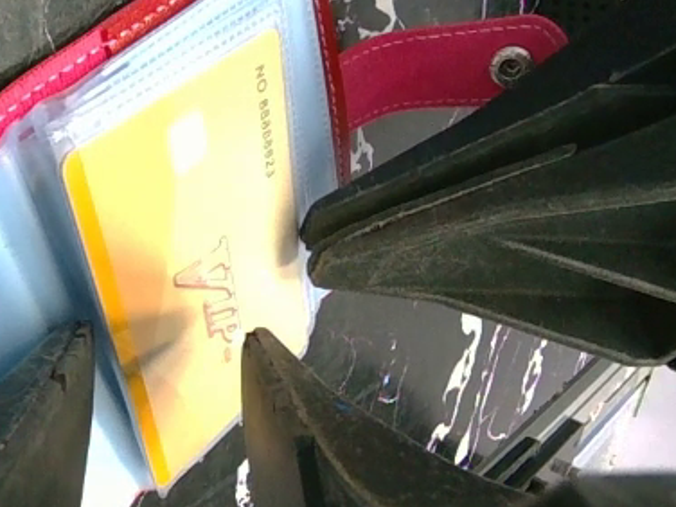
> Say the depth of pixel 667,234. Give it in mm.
171 mm.
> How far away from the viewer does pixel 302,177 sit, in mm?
173 mm.
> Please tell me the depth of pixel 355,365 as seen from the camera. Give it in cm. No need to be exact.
26 cm.
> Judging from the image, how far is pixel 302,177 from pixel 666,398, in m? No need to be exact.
0.65 m.
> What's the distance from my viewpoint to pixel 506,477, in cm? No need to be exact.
48 cm.
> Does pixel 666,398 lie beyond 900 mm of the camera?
No.
